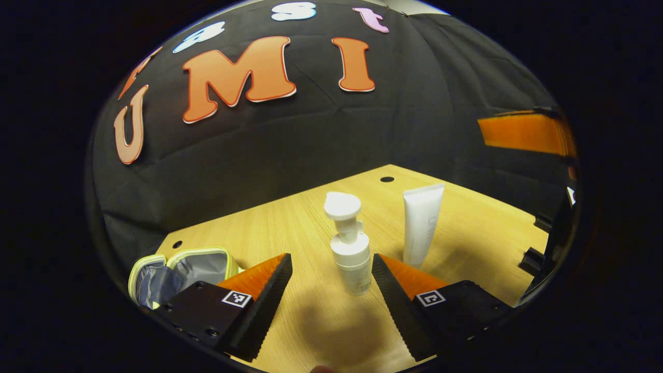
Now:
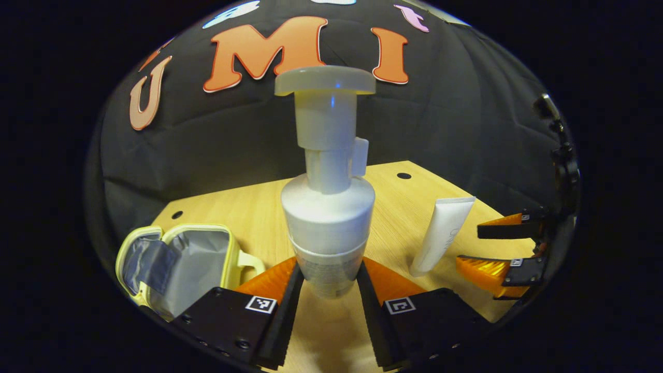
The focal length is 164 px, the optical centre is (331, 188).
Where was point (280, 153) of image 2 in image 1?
[266, 176]
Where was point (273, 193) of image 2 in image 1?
[265, 215]
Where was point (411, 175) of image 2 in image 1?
[394, 178]
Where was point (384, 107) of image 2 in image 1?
[355, 117]
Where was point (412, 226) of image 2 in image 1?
[399, 225]
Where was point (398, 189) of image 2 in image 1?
[382, 193]
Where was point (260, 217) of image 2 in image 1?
[255, 237]
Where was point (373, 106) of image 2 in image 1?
[345, 118]
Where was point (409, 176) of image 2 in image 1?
[392, 179]
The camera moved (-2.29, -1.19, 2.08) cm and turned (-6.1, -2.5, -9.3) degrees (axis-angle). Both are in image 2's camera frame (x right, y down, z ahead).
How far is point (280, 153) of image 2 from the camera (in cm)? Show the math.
Match in image 1: (266, 176)
Lens distortion: too large to triangulate
Estimated depth: about 52.7 cm
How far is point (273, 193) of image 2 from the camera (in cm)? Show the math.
Match in image 1: (265, 215)
Lens distortion: small
Without the rotation = (265, 215) rotated by (6.1, 2.5, 9.3) degrees = (272, 187)
Shift in y = 187 - 193 = -6 px, too small to triangulate
Estimated depth: about 51.1 cm
